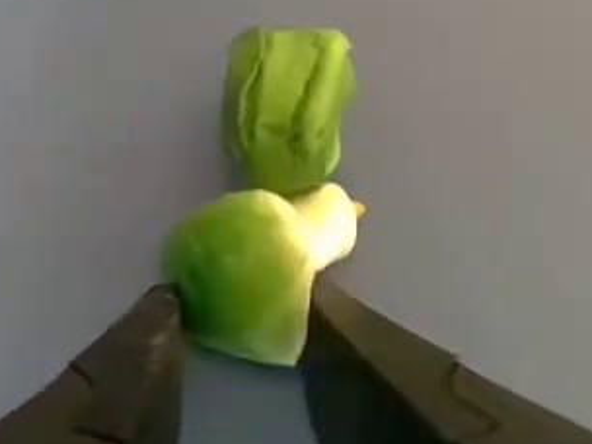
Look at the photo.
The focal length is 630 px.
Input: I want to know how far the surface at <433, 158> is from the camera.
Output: Close to 12.6 cm.
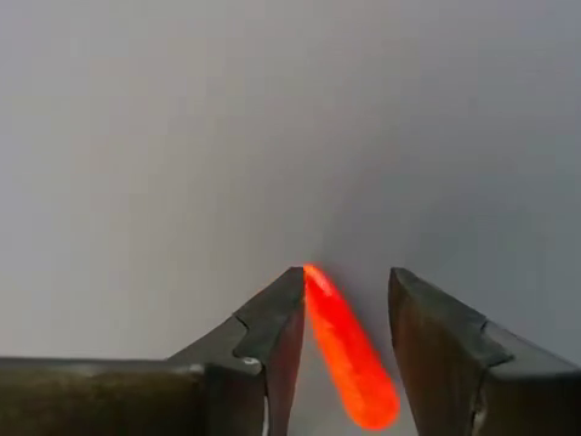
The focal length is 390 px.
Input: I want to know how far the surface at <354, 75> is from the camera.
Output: Close to 10.3 cm.
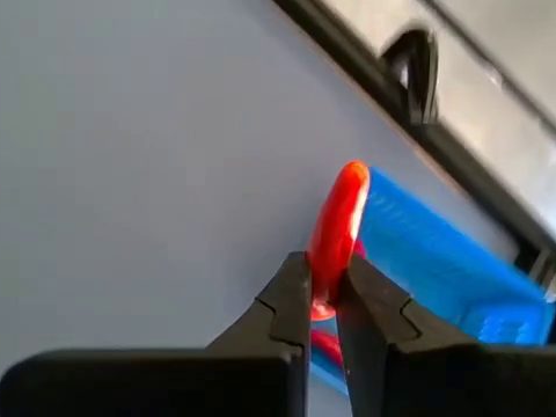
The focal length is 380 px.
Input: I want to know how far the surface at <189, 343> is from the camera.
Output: Close to 22.4 cm.
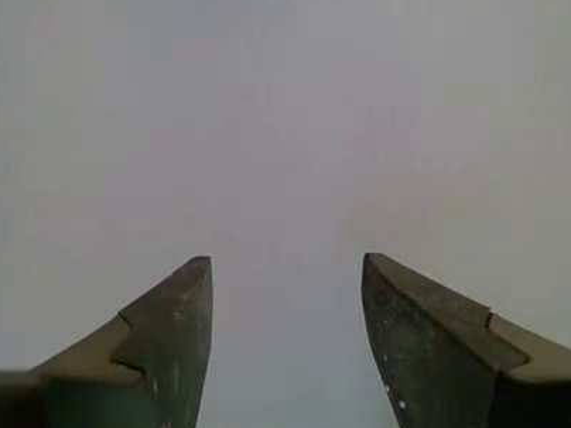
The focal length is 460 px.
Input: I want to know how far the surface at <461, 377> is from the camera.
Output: Close to 6.9 cm.
